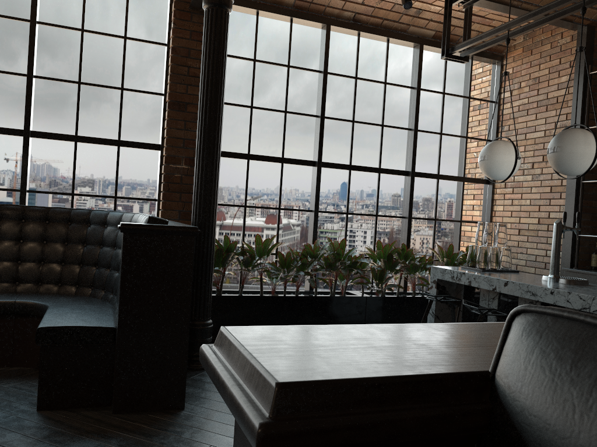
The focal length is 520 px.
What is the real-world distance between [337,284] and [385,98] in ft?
7.50

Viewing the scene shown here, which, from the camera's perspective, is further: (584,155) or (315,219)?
(315,219)

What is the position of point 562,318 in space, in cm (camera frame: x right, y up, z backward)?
(17, -6, -34)

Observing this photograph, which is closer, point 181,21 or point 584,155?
point 584,155

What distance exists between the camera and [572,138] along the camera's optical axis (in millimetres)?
3552

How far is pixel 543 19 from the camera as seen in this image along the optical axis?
4113 millimetres

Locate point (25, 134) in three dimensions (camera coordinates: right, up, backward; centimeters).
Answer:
(-250, 82, -475)

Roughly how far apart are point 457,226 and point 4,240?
5.02m

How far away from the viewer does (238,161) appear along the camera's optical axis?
555 cm

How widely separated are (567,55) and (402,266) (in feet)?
9.72

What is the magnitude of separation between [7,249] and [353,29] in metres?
4.20

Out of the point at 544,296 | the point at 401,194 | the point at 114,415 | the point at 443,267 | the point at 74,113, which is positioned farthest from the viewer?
the point at 401,194

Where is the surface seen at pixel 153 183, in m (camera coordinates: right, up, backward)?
(-1.48, 0.41, -5.25)

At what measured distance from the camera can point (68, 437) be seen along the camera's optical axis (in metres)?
2.76

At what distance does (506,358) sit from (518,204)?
253 inches

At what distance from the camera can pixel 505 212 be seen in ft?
21.2

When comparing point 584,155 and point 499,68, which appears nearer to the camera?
point 584,155

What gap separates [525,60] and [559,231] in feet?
11.0

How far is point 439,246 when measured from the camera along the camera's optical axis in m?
6.11

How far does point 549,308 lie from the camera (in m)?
0.35

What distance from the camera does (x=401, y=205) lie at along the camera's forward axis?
6283 mm

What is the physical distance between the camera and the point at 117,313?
135 inches

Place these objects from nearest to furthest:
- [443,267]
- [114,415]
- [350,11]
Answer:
1. [114,415]
2. [443,267]
3. [350,11]
